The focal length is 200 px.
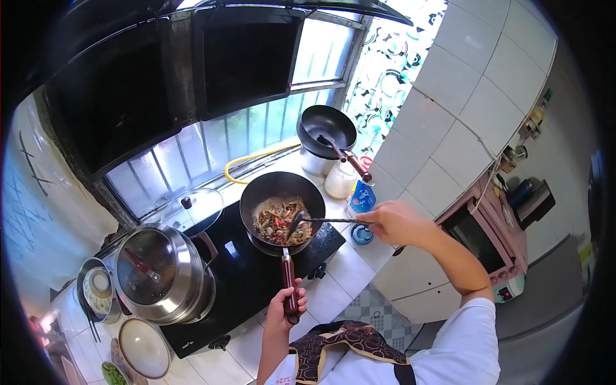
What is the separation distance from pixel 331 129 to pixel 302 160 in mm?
204

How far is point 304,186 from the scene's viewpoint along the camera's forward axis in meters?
0.653

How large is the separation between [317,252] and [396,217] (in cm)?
38.1

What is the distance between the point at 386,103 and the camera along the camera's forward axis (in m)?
0.736

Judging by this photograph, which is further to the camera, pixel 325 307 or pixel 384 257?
pixel 384 257

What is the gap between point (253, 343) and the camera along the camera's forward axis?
0.471 meters

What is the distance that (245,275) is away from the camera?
3.760 ft

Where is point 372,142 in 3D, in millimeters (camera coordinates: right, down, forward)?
(347, -269, 911)

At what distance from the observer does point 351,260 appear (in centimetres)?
69.3

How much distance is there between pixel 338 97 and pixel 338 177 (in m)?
0.451

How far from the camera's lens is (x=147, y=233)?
0.338 meters

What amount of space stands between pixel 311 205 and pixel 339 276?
271 millimetres

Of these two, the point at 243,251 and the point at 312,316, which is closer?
the point at 312,316

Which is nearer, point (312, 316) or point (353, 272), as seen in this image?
point (312, 316)

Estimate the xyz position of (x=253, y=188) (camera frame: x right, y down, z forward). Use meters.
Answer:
(-0.155, -0.025, 0.605)

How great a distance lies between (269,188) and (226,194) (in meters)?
0.229

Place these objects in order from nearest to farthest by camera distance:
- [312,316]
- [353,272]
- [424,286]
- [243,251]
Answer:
[312,316] → [353,272] → [424,286] → [243,251]

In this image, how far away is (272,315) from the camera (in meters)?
0.359

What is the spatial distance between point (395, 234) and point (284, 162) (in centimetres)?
70.0

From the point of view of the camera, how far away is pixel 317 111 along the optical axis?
2.772 ft

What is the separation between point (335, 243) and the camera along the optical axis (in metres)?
0.655

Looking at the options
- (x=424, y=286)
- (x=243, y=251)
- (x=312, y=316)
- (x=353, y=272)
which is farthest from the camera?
(x=243, y=251)

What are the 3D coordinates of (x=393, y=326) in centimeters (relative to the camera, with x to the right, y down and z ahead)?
(66.6, 95.6, 109.7)
